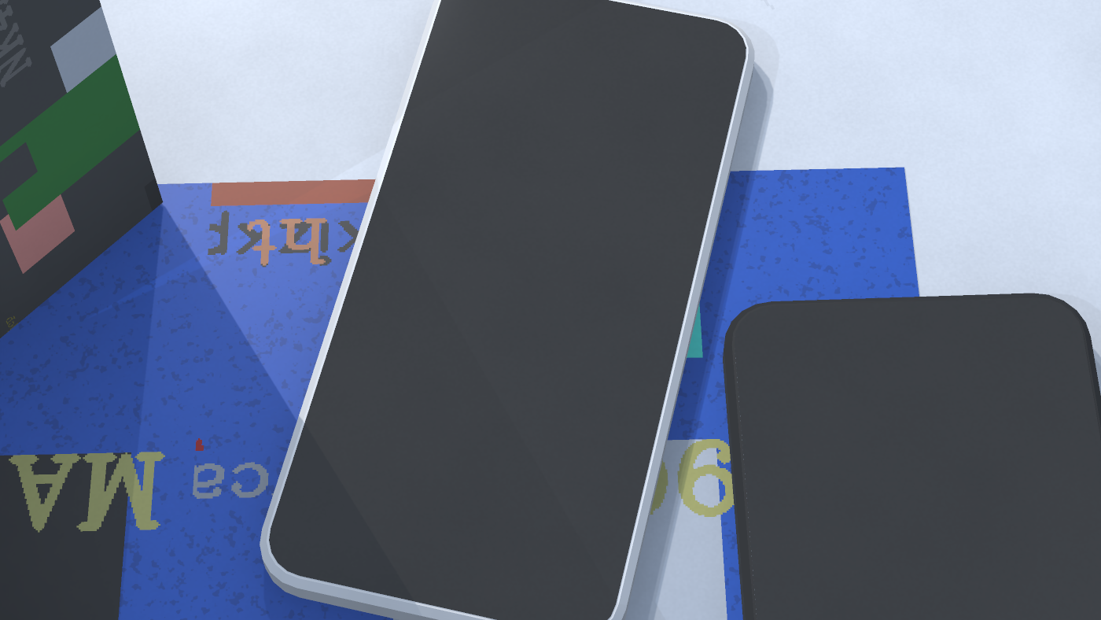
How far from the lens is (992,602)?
0.418 m

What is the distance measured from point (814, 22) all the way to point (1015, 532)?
0.433ft

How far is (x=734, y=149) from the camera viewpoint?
0.471 metres

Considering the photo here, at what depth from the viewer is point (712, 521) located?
435 mm

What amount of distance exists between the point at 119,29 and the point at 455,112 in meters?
0.083

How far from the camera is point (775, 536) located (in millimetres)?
425

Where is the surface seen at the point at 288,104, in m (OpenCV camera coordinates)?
(-0.058, -0.046, 0.485)

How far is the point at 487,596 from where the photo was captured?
0.419 m

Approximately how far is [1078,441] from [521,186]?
126 mm

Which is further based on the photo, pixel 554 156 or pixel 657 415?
pixel 554 156

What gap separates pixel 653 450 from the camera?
1.424 feet

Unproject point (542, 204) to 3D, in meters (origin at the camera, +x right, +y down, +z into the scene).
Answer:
(-0.002, -0.022, 0.461)

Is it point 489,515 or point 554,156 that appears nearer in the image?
point 489,515

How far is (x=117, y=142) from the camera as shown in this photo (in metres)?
0.443

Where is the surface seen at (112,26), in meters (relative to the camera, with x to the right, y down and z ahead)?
(-0.099, -0.064, 0.495)

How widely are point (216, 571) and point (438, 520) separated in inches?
1.79

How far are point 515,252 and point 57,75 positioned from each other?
0.333 feet

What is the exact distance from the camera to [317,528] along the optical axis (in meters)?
0.427

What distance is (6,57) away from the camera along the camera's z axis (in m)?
0.398

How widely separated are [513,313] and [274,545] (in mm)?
69
